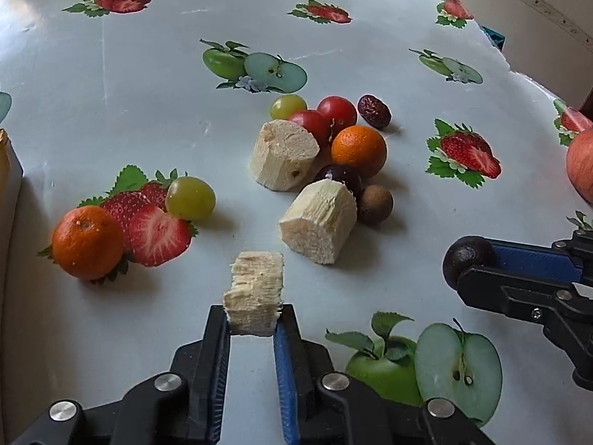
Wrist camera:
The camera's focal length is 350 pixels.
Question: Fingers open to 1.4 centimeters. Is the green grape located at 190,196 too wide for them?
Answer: Yes.

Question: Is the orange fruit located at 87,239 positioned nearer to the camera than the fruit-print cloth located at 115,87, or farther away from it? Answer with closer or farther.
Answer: Closer.

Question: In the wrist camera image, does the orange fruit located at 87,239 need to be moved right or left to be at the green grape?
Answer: Right.

